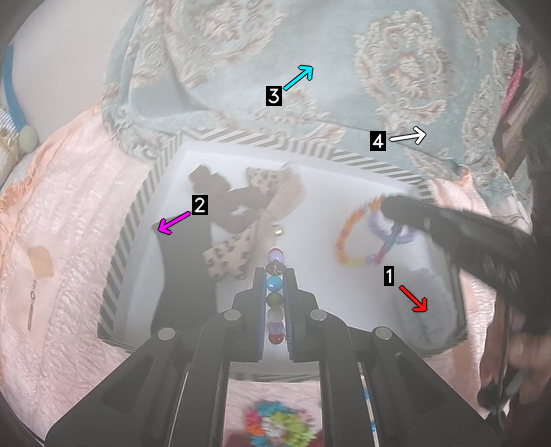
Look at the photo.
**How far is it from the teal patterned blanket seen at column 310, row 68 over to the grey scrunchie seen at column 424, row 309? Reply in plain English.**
Close to 319 mm.

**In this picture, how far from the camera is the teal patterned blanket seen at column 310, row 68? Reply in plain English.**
235 mm.

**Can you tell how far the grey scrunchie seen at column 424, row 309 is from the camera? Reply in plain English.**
144 mm or so.

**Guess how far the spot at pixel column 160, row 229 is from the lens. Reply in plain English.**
Maybe 147 mm.

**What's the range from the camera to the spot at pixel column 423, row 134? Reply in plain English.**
Roughly 291 mm from the viewpoint.

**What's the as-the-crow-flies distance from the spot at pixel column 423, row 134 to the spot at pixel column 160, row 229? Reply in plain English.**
427 mm or so.

